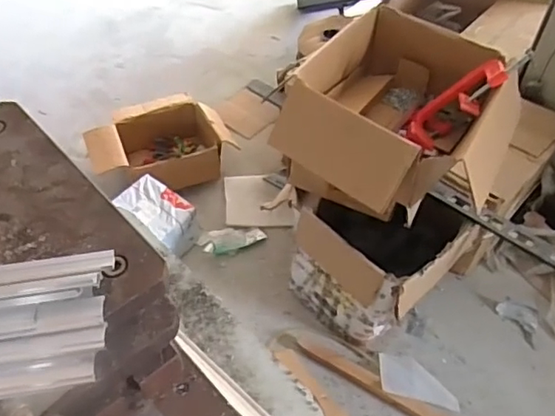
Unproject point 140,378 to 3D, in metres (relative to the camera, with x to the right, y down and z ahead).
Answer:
(-0.097, 0.121, 0.383)

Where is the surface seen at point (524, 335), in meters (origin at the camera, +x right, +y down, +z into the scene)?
(0.704, 0.364, 1.615)

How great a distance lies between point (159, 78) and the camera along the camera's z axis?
90.68 inches

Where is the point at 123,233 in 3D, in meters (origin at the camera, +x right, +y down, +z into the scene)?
(-0.099, 0.017, 0.348)

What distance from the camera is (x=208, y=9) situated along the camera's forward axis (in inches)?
105.72

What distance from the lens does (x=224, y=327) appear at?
0.607 m

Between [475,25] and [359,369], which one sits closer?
[359,369]

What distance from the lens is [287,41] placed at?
98.32 inches

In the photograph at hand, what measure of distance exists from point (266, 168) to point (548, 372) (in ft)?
3.553

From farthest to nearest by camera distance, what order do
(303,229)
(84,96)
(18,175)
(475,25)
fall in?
(84,96)
(475,25)
(303,229)
(18,175)

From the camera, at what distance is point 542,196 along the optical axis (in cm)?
181.0

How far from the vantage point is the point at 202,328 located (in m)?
0.605

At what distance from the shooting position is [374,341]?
61.95 inches

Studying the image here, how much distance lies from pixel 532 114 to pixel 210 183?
0.995m

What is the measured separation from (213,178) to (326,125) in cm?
82.7

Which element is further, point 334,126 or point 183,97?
point 183,97

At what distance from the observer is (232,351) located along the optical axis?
59.0 centimetres

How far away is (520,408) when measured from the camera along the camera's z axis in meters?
1.484

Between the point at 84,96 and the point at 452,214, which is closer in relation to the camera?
the point at 452,214

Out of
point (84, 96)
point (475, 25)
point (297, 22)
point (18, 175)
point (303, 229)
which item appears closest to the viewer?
point (18, 175)

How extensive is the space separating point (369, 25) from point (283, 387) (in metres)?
0.989

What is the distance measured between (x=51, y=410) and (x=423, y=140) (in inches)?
41.99

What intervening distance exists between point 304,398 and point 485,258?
4.447ft
